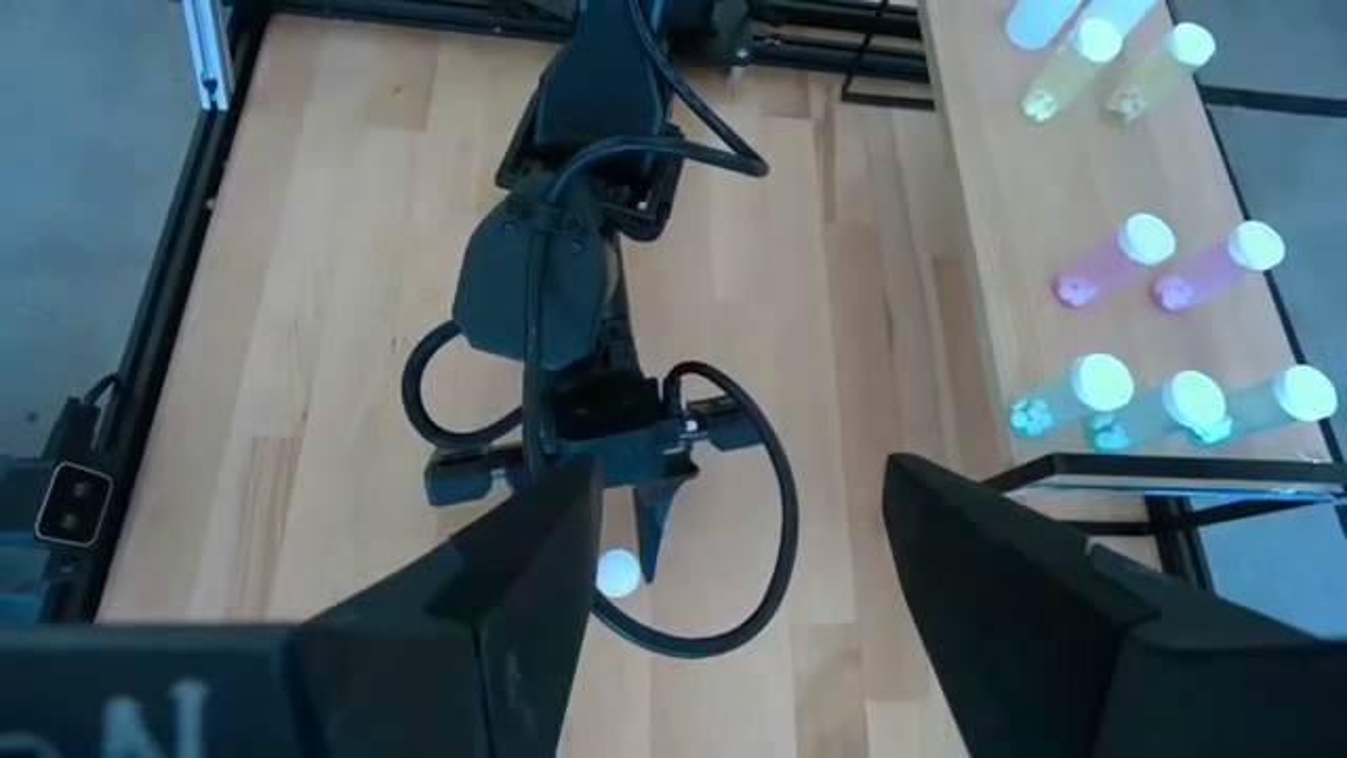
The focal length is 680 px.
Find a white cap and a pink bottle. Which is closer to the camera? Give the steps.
White cap: at (1101, 377), depth ≈ 31.3 cm
Pink bottle: at (1139, 245), depth ≈ 34.6 cm
Depths: 31.3 < 34.6
Answer: white cap
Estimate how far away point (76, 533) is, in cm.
39.4
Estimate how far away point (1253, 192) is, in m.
1.828
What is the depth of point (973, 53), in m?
0.466
